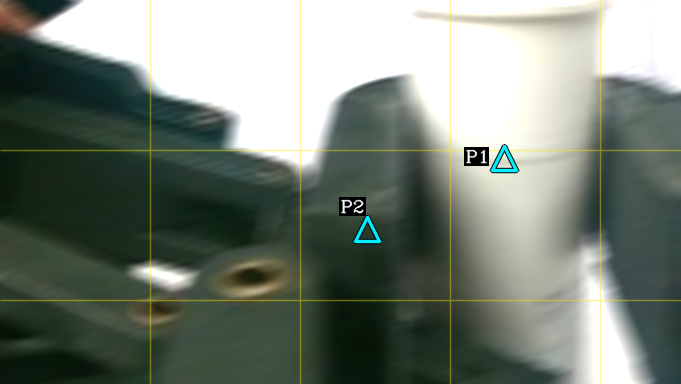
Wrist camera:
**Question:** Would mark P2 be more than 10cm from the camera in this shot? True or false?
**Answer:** false

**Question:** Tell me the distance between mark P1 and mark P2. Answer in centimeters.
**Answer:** 2.4cm

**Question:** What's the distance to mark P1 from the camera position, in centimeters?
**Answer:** 8.7cm

